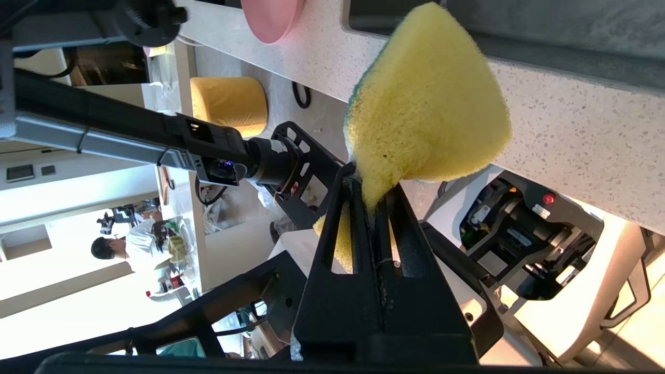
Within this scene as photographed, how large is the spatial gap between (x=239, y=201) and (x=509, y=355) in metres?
3.25

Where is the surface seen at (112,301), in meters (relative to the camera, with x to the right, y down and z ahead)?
(-2.156, 1.101, 3.269)

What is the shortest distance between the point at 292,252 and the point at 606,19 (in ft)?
1.57

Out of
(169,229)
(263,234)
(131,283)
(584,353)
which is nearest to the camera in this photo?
(584,353)

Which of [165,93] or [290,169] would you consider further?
[165,93]

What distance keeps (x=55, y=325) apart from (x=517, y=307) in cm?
373.4

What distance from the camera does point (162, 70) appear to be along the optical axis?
123.2 cm

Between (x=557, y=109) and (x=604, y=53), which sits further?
(x=604, y=53)

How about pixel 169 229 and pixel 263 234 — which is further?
pixel 263 234

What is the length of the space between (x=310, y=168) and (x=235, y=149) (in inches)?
5.92

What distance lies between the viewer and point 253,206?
317.5 centimetres

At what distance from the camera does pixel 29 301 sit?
2.97 metres

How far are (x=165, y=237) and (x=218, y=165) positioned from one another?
4.522ft

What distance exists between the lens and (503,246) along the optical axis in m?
0.98

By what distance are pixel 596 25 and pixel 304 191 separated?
0.50 meters

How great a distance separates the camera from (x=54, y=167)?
284.8 cm

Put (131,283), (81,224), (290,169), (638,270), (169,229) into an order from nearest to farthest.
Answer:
(290,169)
(638,270)
(169,229)
(131,283)
(81,224)

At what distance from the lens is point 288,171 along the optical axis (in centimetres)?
64.1

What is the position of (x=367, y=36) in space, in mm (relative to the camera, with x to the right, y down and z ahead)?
(47, -207, 454)

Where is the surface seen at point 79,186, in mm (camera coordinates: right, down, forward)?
(-2328, -19, 3064)

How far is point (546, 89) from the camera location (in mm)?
303

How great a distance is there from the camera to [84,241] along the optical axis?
4.39 metres

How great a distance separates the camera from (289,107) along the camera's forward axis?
7.296 ft
